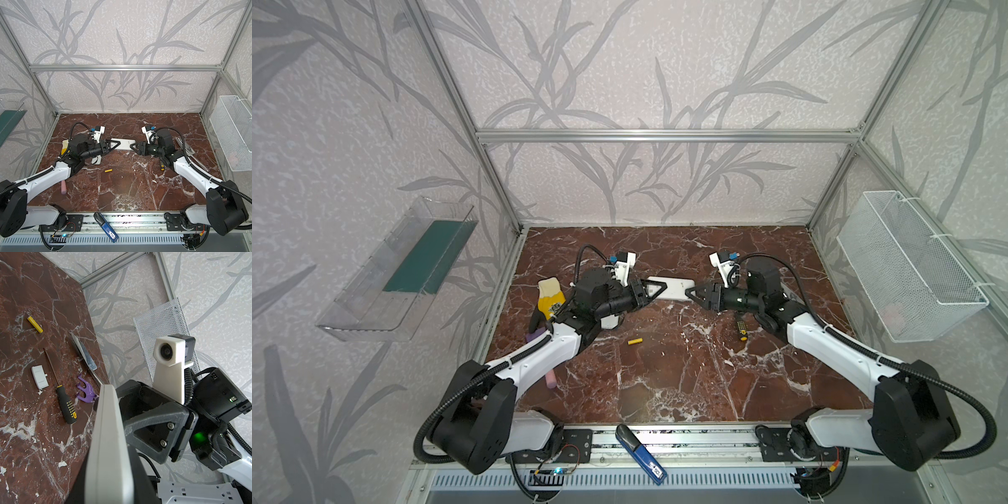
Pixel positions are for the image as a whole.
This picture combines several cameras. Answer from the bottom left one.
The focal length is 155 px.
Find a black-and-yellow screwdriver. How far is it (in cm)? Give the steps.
Pixel: (66, 404)
Edges: (43, 348), (73, 423)
Apparent span = √((73 − 43)² + (423 − 348)²) = 81 px
Actual span ≈ 19.1 cm
Depth = focal length × actual span ÷ apparent span = 155 × 19.1 ÷ 81 = 36.5 cm
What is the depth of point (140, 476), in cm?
6.8
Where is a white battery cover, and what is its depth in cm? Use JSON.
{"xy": [39, 376], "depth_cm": 34.9}
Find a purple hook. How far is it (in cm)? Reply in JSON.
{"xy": [86, 390], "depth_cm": 50.9}
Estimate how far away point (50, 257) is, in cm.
54.9
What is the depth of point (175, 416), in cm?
17.1
